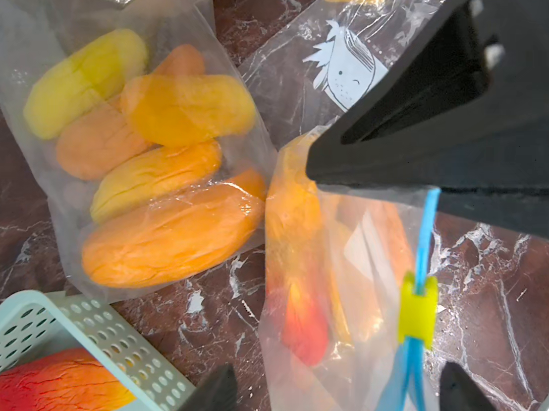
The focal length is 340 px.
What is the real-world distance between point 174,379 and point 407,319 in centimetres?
29.6

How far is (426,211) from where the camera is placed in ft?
0.270

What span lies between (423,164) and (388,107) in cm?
3.5

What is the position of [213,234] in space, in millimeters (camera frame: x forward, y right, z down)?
(302, -48, 22)

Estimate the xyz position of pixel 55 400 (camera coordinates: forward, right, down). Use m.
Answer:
(0.310, -0.166, 0.143)

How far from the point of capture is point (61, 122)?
1.105 ft

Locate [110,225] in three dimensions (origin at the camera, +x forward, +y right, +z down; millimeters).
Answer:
(312, -131, 15)

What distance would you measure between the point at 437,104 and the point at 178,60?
0.287 m

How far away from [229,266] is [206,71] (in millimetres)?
179

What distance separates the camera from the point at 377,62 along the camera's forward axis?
14.43 inches

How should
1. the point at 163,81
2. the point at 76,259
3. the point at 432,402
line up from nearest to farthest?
the point at 163,81, the point at 76,259, the point at 432,402

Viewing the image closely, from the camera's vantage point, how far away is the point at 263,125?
0.355 metres

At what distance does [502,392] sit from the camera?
32.9 cm

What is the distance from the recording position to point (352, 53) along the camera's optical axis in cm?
36.8

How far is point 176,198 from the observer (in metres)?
0.314

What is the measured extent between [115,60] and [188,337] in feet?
0.830

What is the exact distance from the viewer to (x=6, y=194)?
379mm

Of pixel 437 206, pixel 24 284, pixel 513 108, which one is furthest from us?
pixel 24 284

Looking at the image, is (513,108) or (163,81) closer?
(513,108)

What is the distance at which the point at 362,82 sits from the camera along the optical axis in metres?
0.366

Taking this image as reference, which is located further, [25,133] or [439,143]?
[25,133]

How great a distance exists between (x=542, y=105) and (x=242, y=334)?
0.340 metres
